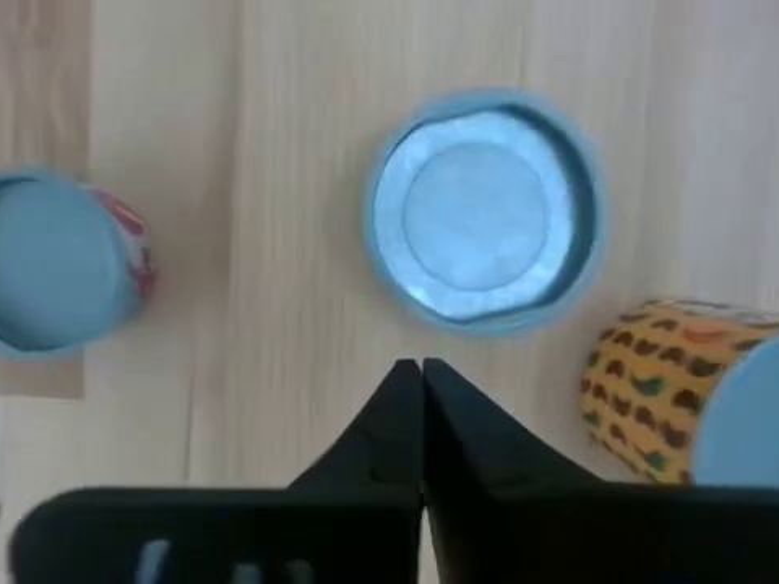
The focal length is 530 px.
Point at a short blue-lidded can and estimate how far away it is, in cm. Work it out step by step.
Pixel: (39, 261)
Edge pixels: (20, 170), (58, 356)
Size in pixels = √((58 − 20)² + (356 − 170)²) = 190 px
Real size ≈ 6.1 cm
Distance = focal length × real size / size in pixels = 530 × 6.1 / 190 = 17.0 cm
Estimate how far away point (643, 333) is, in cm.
16.3
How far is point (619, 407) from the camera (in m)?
0.160
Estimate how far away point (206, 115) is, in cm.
19.9
